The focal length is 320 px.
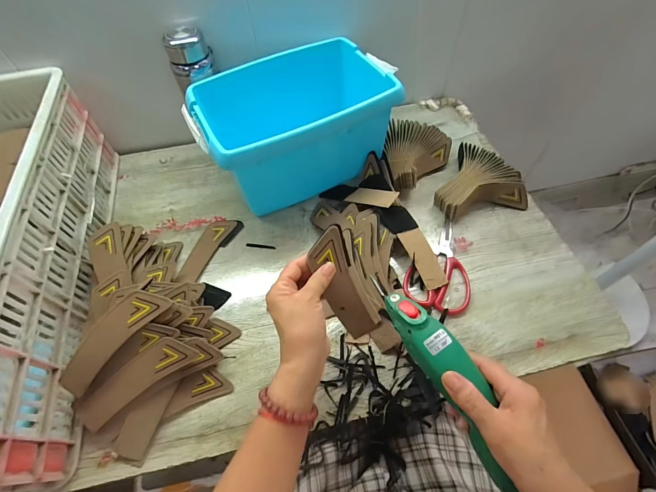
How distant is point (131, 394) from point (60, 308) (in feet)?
0.520

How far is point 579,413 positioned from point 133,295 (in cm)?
103.9

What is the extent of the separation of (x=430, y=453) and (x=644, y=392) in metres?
0.837

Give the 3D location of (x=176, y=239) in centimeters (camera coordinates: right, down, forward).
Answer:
(-27.1, -1.2, 58.3)

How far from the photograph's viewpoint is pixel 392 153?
24.90 inches

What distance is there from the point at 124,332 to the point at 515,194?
63.9 cm

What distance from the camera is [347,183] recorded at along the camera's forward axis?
623 millimetres

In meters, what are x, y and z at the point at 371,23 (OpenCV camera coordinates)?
(0.101, -0.511, 0.746)

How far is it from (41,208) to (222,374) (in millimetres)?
337

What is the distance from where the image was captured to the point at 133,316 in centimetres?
39.6

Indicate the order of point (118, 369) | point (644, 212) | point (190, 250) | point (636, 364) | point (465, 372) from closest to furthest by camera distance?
point (465, 372) → point (118, 369) → point (190, 250) → point (636, 364) → point (644, 212)

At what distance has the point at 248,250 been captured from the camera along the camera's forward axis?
0.564 m

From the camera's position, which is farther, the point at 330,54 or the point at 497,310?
the point at 330,54

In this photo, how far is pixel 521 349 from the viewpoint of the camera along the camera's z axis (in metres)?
0.456

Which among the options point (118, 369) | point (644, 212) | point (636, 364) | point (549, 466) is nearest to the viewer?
point (549, 466)

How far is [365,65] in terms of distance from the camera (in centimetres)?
57.5

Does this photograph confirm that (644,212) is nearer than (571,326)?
No

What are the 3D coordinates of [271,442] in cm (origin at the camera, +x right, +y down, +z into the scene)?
(-4.9, 17.4, 28.6)

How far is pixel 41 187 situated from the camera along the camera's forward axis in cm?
45.3

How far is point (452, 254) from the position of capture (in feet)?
1.758

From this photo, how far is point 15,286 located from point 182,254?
8.70 inches

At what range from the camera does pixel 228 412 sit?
0.427 metres

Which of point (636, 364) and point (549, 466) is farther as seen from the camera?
point (636, 364)
